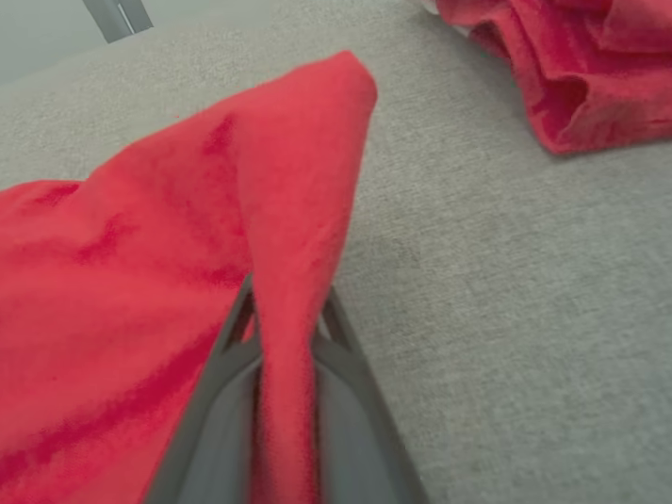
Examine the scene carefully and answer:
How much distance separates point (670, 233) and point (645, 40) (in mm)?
60

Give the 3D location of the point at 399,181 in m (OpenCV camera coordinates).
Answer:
(0.023, -0.027, 0.181)

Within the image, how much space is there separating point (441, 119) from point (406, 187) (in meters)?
0.040

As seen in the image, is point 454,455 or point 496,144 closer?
point 454,455

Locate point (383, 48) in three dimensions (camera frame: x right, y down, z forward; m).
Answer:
(0.024, -0.104, 0.241)

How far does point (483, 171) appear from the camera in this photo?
0.581 ft

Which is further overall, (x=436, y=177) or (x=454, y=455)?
(x=436, y=177)

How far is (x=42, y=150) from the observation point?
0.804 feet

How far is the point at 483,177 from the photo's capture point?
0.176 m

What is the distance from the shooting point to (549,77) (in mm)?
165

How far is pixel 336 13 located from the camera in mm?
279

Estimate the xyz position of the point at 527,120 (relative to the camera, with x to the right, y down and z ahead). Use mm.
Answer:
(72, -51, 190)

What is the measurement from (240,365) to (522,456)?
0.277ft

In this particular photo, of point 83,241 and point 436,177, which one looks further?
point 436,177

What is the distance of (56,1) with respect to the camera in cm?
58.2

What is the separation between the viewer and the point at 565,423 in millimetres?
127

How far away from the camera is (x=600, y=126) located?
16.4 centimetres

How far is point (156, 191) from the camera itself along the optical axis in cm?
13.5

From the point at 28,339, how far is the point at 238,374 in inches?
3.49

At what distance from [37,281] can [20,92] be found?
27.3 centimetres

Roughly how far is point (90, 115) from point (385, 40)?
0.175m
